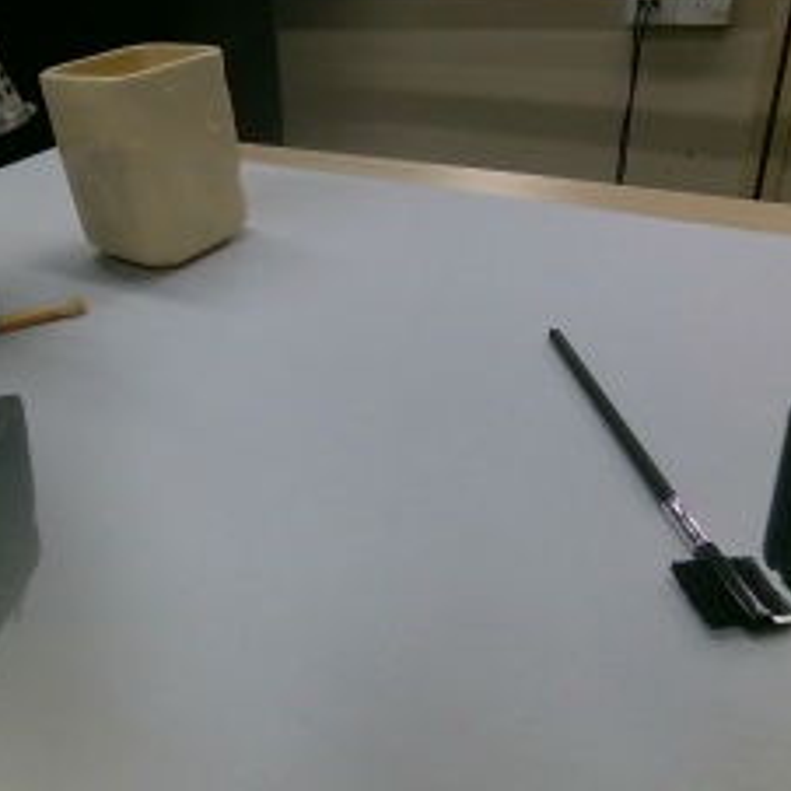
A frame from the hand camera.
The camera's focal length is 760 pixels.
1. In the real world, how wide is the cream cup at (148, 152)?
10.0 cm
